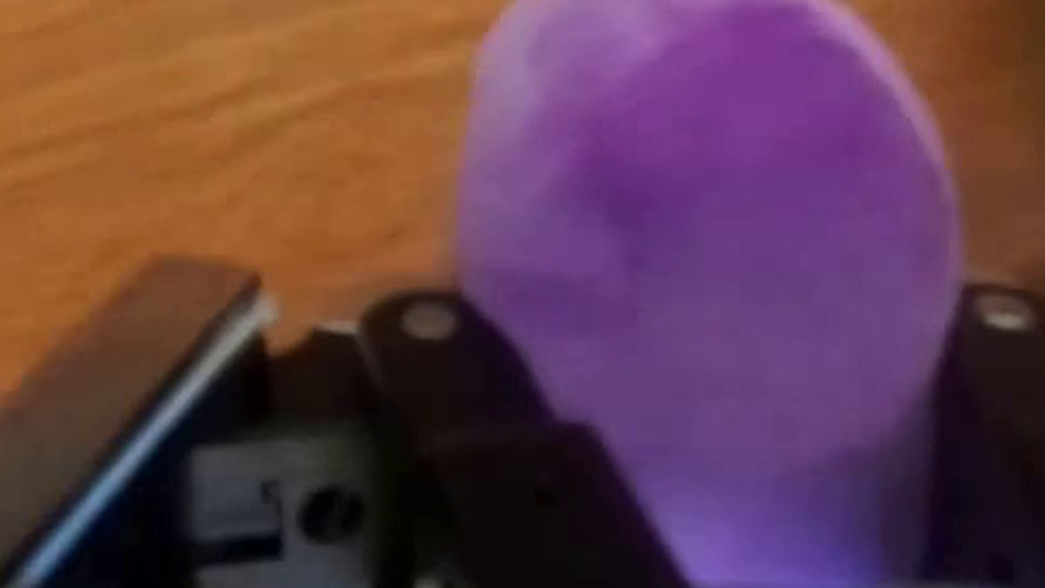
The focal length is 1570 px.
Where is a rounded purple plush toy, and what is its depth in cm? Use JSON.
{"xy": [710, 219], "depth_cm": 13.4}
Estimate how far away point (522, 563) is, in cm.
9.3
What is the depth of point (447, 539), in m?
0.10
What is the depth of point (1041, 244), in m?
0.29
